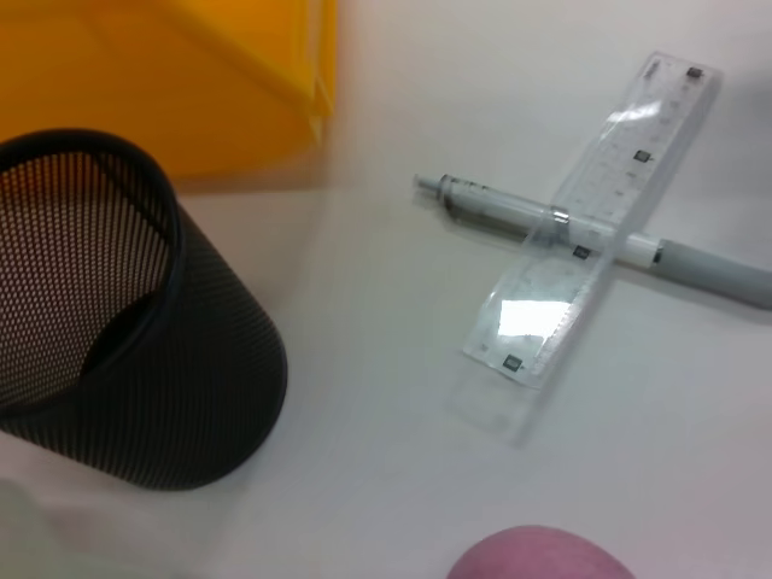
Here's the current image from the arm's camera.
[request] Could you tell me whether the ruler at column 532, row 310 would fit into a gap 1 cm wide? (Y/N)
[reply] N
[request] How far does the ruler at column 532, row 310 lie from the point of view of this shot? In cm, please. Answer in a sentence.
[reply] The depth is 25.4 cm.
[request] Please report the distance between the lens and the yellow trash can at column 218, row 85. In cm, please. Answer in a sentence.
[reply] It's 25.0 cm away.
